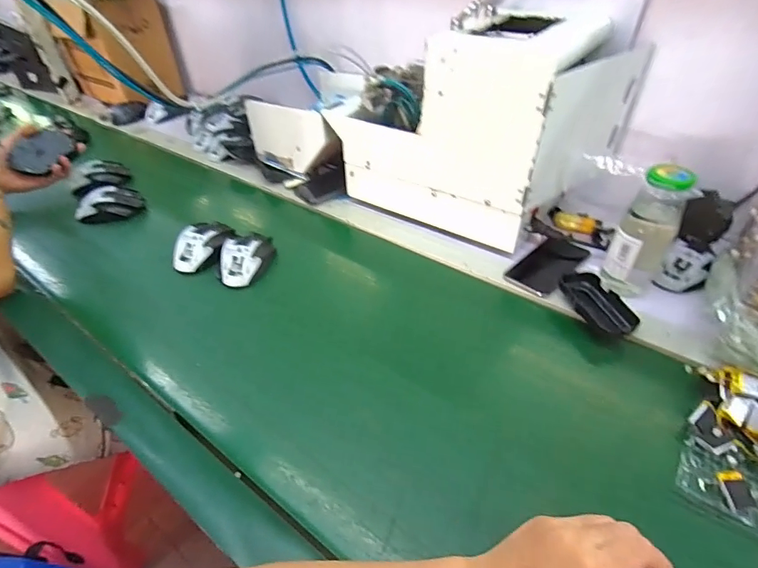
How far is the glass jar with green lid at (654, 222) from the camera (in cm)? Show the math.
Edge pixels: (679, 165), (616, 293)
Physical size ≈ 17.8 cm
Size in pixels = √((679 − 616)² + (293 − 165)²) = 143 px
Focal length ≈ 430 px
Depth = focal length × physical size ÷ size in pixels = 430 × 17.8 ÷ 143 = 53.5 cm
